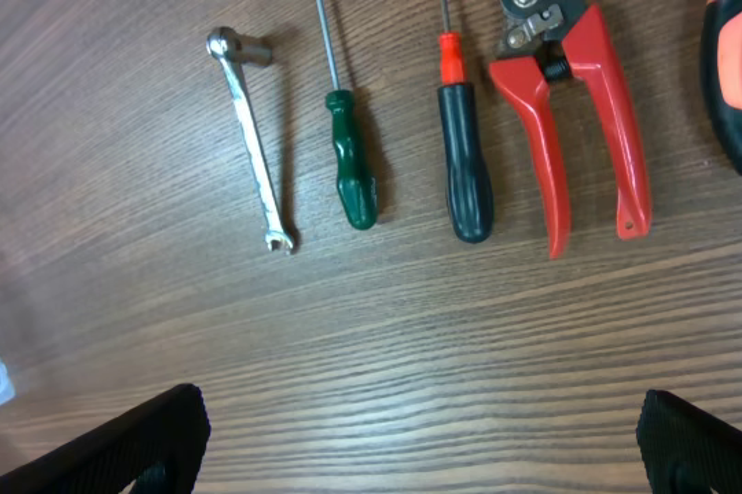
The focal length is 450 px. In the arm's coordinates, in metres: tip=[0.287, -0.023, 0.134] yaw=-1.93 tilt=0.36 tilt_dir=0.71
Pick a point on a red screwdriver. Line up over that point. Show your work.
Red screwdriver: at (470, 191)
Spot straight below the gripper: (512, 245)
Error right in the picture: about -0.019 m
Error up in the picture: about 0.029 m
Picture right, in the arm's axes = (cos(yaw), sin(yaw)) = (cos(-1.93), sin(-1.93)) = (-0.352, -0.936)
Picture up, in the arm's axes = (-sin(yaw), cos(yaw)) = (0.936, -0.352)
Move = error right * picture right + error up * picture up = -0.019 * (-0.352, -0.936) + 0.029 * (0.936, -0.352) = (0.034, 0.008) m
Goal = tip + move = (0.287, -0.023) + (0.034, 0.008) = (0.321, -0.015) m
Distance to move = sqrt(0.034^2 + 0.008^2) = 0.035 m
Lined up before the move (within 0.02 m)? 0.035 >= 0.02, so no
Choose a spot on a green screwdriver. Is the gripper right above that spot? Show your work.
Green screwdriver: at (357, 184)
Spot straight below the gripper: (512, 245)
Error right in the picture: about -0.078 m
Error up in the picture: about 0.029 m
Picture right, in the arm's axes = (cos(yaw), sin(yaw)) = (cos(-1.93), sin(-1.93)) = (-0.352, -0.936)
Picture up, in the arm's axes = (-sin(yaw), cos(yaw)) = (0.936, -0.352)
Move = error right * picture right + error up * picture up = -0.078 * (-0.352, -0.936) + 0.029 * (0.936, -0.352) = (0.055, 0.063) m
Goal = tip + move = (0.287, -0.023) + (0.055, 0.063) = (0.342, 0.040) m
Distance to move = sqrt(0.055^2 + 0.063^2) = 0.084 m
Lined up (within 0.02 m)? 0.084 >= 0.02, so no
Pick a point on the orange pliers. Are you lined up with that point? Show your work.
Orange pliers: at (546, 21)
Spot straight below the gripper: (512, 245)
Error right in the picture: about 0.011 m
Error up in the picture: about 0.102 m
Picture right, in the arm's axes = (cos(yaw), sin(yaw)) = (cos(-1.93), sin(-1.93)) = (-0.352, -0.936)
Picture up, in the arm's axes = (-sin(yaw), cos(yaw)) = (0.936, -0.352)
Move = error right * picture right + error up * picture up = 0.011 * (-0.352, -0.936) + 0.102 * (0.936, -0.352) = (0.092, -0.046) m
Goal = tip + move = (0.287, -0.023) + (0.092, -0.046) = (0.379, -0.069) m
Distance to move = sqrt(0.092^2 + (-0.046)^2) = 0.103 m
Lined up (within 0.02 m)? 0.103 >= 0.02, so no
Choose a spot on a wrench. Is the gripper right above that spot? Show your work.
Wrench: at (235, 48)
Spot straight below the gripper: (512, 245)
Error right in the picture: about -0.141 m
Error up in the picture: about 0.098 m
Picture right, in the arm's axes = (cos(yaw), sin(yaw)) = (cos(-1.93), sin(-1.93)) = (-0.352, -0.936)
Picture up, in the arm's axes = (-sin(yaw), cos(yaw)) = (0.936, -0.352)
Move = error right * picture right + error up * picture up = -0.141 * (-0.352, -0.936) + 0.098 * (0.936, -0.352) = (0.141, 0.097) m
Goal = tip + move = (0.287, -0.023) + (0.141, 0.097) = (0.428, 0.074) m
Distance to move = sqrt(0.141^2 + 0.097^2) = 0.171 m
Lined up (within 0.02 m)? 0.171 >= 0.02, so no
